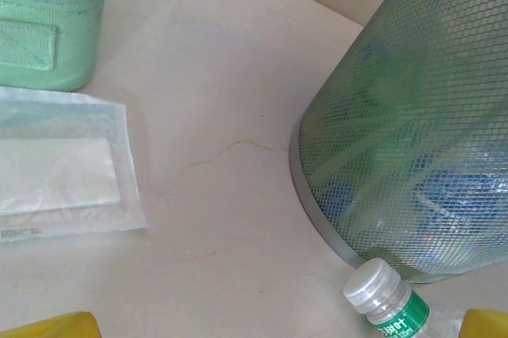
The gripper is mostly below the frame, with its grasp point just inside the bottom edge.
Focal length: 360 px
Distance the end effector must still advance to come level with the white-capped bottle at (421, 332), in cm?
11.4 cm
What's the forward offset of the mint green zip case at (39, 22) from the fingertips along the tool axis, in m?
0.147 m
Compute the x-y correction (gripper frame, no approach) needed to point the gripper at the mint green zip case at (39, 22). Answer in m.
left by 0.131 m, up by 0.073 m
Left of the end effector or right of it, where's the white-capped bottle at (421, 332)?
right
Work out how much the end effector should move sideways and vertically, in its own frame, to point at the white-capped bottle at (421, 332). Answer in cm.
right by 10.1 cm, down by 12.2 cm
